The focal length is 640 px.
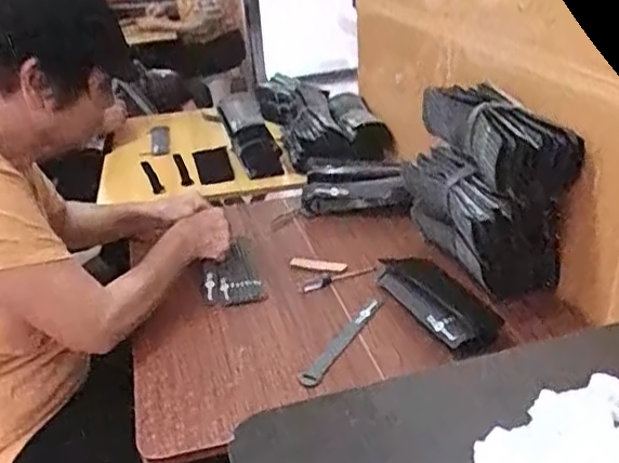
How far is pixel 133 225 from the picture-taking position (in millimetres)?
1133

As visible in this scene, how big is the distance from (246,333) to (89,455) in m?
0.282

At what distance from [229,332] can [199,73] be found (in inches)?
83.97

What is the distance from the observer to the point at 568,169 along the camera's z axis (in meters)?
0.770

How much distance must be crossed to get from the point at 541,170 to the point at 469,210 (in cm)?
9.8

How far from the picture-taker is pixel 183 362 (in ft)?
2.557

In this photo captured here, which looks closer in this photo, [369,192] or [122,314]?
[122,314]

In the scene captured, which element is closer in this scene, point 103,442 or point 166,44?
point 103,442

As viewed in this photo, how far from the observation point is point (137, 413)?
0.743 m

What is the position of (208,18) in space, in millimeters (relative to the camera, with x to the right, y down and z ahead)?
(-384, -808, 2426)

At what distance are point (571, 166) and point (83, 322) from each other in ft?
2.095

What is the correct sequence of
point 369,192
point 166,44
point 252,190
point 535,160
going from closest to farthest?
point 535,160 < point 369,192 < point 252,190 < point 166,44

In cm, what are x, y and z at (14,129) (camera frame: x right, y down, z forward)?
(-38.4, -13.3, 83.0)

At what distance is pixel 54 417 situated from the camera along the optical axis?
867mm

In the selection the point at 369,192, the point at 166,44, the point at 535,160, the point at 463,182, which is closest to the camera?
the point at 535,160

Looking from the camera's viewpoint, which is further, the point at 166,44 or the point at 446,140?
the point at 166,44

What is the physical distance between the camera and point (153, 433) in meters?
0.704

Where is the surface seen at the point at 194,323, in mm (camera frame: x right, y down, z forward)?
(-158, 127, 877)

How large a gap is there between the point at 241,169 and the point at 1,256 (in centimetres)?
68.1

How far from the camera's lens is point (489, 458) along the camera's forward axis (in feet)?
1.193

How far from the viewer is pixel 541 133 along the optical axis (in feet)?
2.465

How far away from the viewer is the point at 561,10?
1.936m
